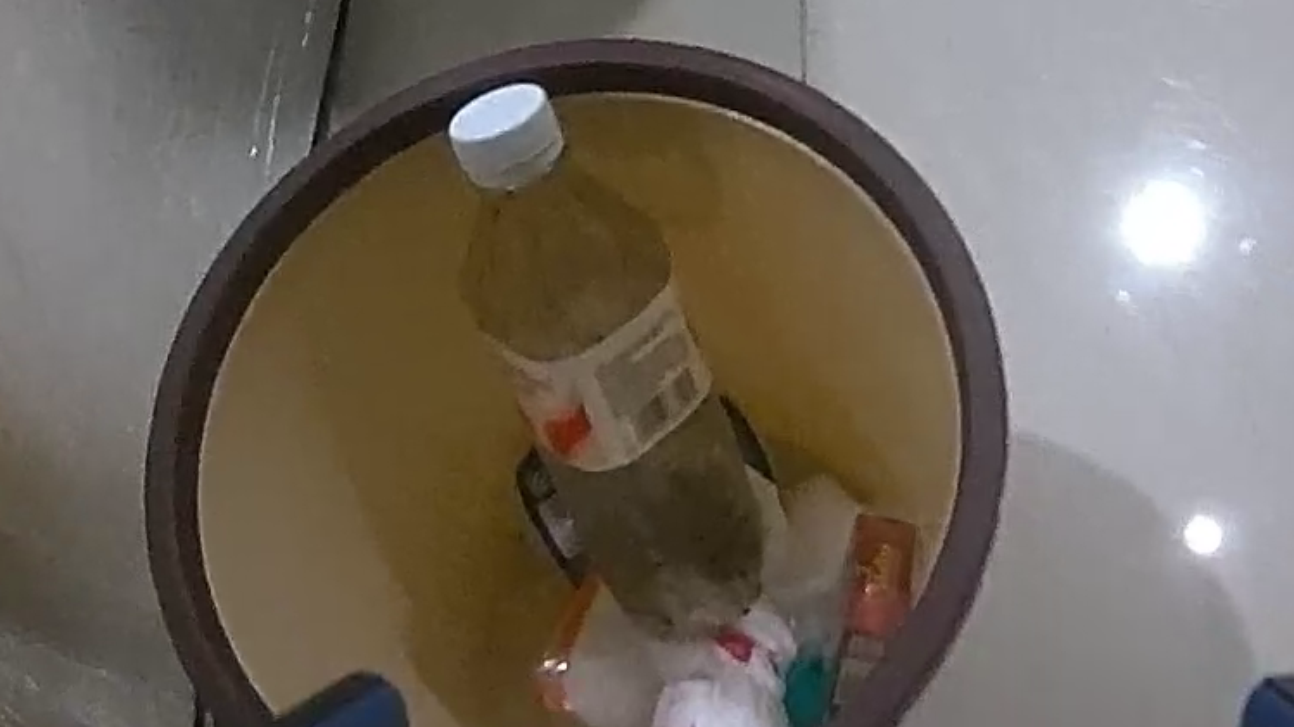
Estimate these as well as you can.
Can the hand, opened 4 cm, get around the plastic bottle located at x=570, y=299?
No
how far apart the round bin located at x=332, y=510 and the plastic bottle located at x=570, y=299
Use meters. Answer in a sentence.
The distance from the round bin located at x=332, y=510 to the plastic bottle located at x=570, y=299 is 0.122 m.
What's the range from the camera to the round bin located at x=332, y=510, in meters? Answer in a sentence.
Seen from the camera, the round bin located at x=332, y=510 lies at a depth of 0.433 m.
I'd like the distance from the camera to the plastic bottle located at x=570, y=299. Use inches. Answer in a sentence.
Looking through the camera, the plastic bottle located at x=570, y=299 is about 16.1 in away.
